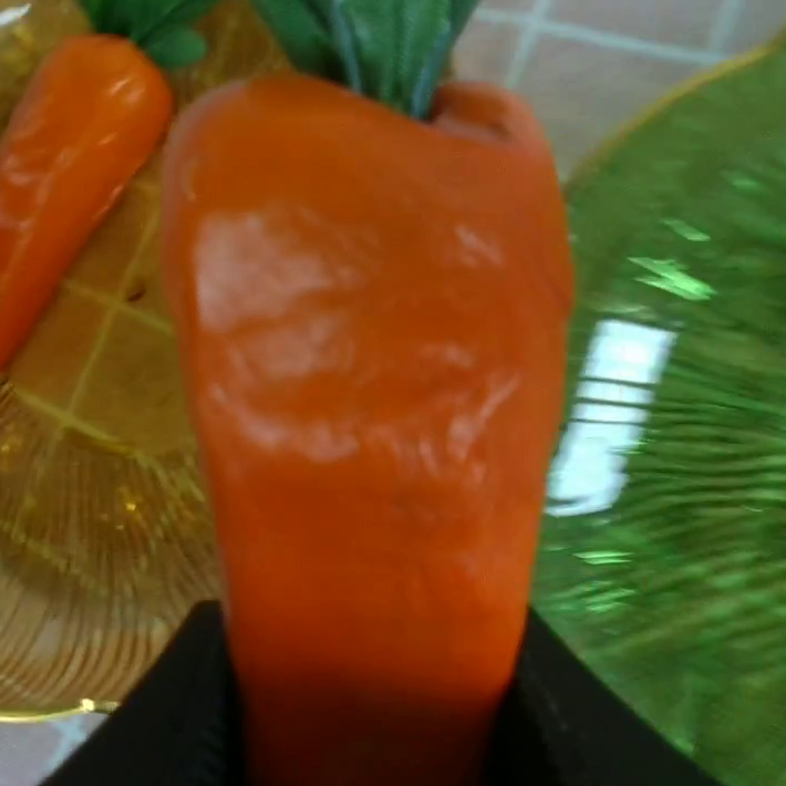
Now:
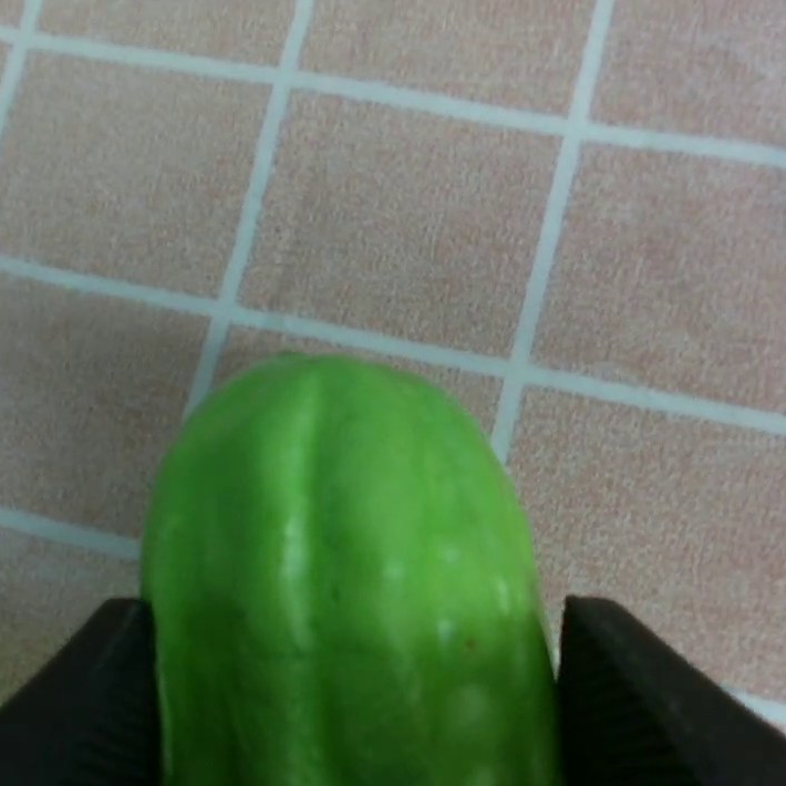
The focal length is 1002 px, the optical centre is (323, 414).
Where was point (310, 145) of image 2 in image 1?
out of view
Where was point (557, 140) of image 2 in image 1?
out of view
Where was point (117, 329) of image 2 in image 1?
out of view
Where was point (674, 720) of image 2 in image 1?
on the gripper
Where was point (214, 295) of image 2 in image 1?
out of view
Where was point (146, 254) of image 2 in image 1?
out of view
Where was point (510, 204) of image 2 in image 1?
out of view
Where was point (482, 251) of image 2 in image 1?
out of view
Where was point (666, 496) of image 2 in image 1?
out of view
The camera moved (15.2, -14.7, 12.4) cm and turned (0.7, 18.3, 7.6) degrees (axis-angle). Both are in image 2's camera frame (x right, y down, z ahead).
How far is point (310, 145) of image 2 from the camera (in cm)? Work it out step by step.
In image 1: out of view, so can't triangulate
Estimated depth ≈ 16.1 cm
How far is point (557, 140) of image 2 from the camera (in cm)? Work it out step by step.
In image 1: out of view, so can't triangulate
Estimated depth ≈ 15.8 cm
